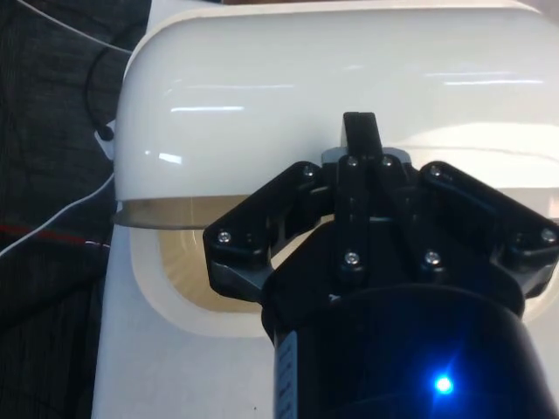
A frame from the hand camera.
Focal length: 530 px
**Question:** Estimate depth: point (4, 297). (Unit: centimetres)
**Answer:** 146.5cm

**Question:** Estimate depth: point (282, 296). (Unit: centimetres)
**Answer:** 13.9cm

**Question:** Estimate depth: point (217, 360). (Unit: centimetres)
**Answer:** 58.1cm

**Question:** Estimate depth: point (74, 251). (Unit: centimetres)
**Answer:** 144.1cm

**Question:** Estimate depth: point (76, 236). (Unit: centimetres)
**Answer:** 143.7cm

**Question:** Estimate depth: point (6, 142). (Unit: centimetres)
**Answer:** 144.2cm

